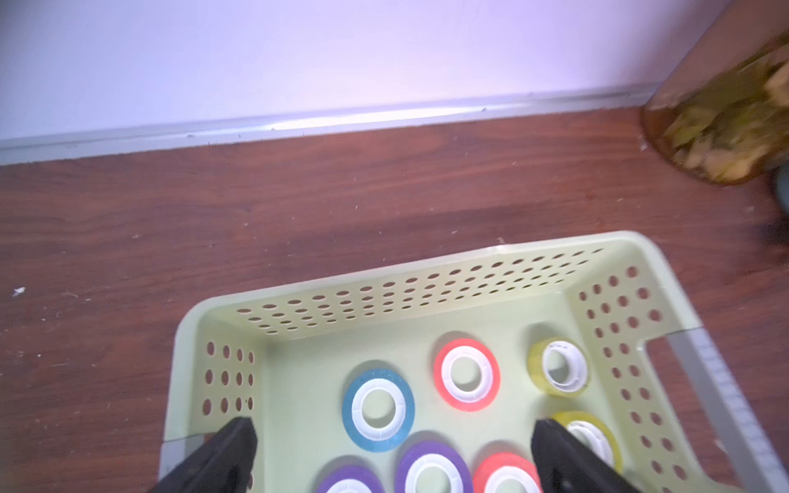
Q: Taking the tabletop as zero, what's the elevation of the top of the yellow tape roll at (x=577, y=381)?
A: 17 millimeters.
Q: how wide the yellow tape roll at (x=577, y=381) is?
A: 47 millimeters.
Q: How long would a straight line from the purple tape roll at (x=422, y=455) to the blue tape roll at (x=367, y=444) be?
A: 39 millimeters.
